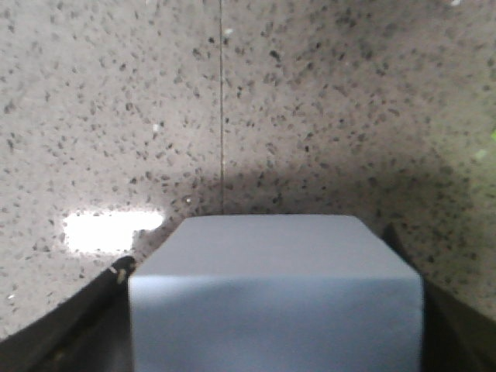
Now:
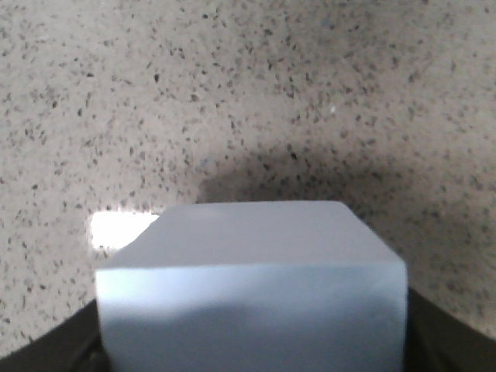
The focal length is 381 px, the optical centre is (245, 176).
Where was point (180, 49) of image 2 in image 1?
out of view
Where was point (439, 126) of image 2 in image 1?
[39, 158]
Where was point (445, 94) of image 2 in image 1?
[40, 124]
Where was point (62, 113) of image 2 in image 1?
out of view
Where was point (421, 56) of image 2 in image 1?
[12, 86]
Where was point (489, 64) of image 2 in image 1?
[81, 92]
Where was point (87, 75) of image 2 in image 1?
out of view
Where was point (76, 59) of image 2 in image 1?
out of view
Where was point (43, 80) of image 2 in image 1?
out of view
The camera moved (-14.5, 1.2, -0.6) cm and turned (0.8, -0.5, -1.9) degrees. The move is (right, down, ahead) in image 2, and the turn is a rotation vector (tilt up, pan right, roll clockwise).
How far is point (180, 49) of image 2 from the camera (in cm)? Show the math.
Match in image 1: out of view, so can't triangulate
Depth: about 14.7 cm
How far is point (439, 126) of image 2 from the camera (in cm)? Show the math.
Match in image 1: (39, 158)
Lens distortion: small
Corrected for the turn = (39, 158) rotated by (-0.8, 0.5, 1.9) degrees = (44, 157)
Disparity in x = 44 - 439 = -395 px
Pixels from centre = 44 - 245 = -201 px
Depth = (focal length * move right - pixels from centre * move ahead) / disparity = (381 * (-14.5) - (-201) * (-0.6)) / (-395) = (-5524.5 - 120.6) / (-395) = -5645.1 / (-395) = 14.3 cm
